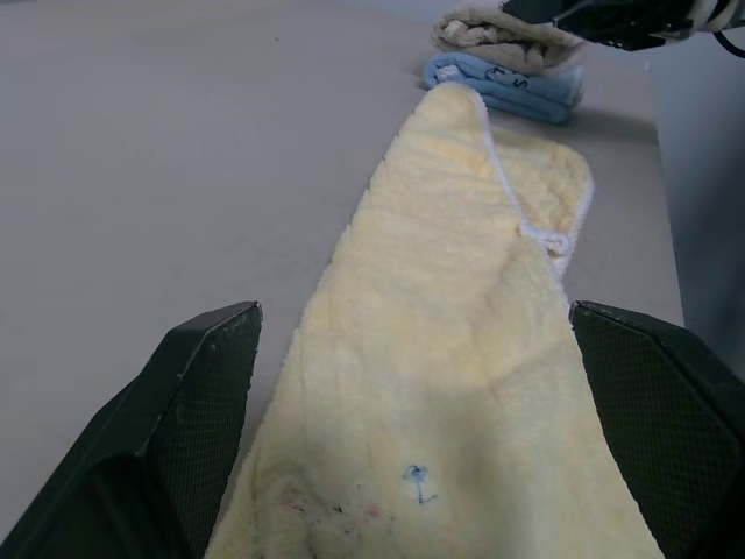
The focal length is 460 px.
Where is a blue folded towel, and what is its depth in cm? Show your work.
Location: (512, 86)
Edge pixels: (425, 76), (580, 98)
Apparent size = √((580 - 425)² + (98 - 76)²) = 157 px
Real size ≈ 15.6 cm
Distance = focal length × real size / apparent size = 460 × 15.6 / 157 = 45.7 cm
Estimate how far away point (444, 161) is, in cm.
33.0
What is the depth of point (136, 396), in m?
0.063
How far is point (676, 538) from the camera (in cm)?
6.7
